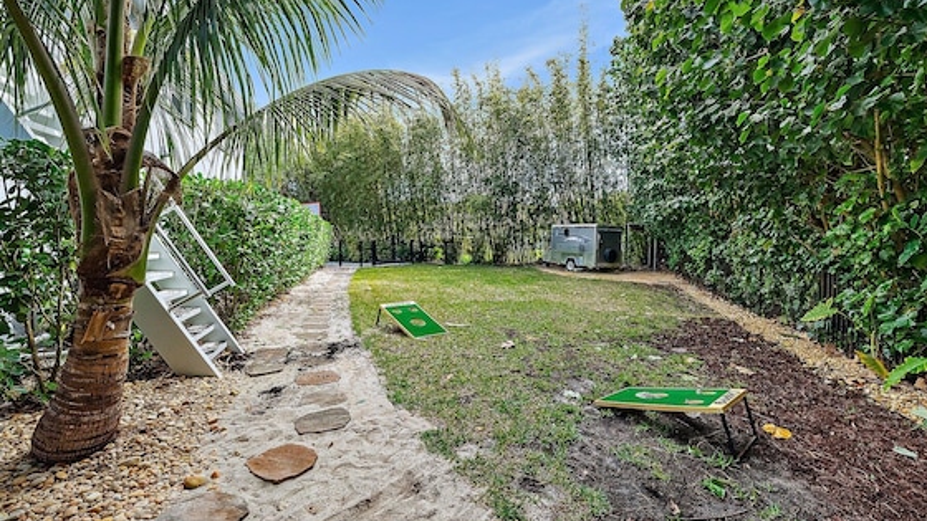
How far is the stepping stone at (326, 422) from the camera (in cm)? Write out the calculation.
Endpoints: (294, 427), (350, 416)
Physical size ≈ 34.7 cm
Size in the image = √((350 − 294)² + (427 − 416)²) = 57 px
Focal length ≈ 440 px
Depth = focal length × physical size / size in the image = 440 × 34.7 / 57 = 267.9 cm
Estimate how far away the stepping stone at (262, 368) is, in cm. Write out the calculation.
Endpoints: (244, 371), (285, 365)
Physical size ≈ 33.2 cm
Size in the image = √((285 − 244)² + (371 − 365)²) = 41 px
Depth = focal length × physical size / size in the image = 440 × 33.2 / 41 = 356.3 cm
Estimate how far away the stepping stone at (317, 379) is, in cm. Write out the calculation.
Endpoints: (295, 379), (340, 376)
Physical size ≈ 34.7 cm
Size in the image = √((340 − 295)² + (379 − 376)²) = 45 px
Depth = focal length × physical size / size in the image = 440 × 34.7 / 45 = 339.3 cm
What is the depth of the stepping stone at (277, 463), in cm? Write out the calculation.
Endpoints: (250, 473), (316, 451)
Physical size ≈ 33.6 cm
Size in the image = √((316 − 250)² + (473 − 451)²) = 70 px
Depth = focal length × physical size / size in the image = 440 × 33.6 / 70 = 211.2 cm
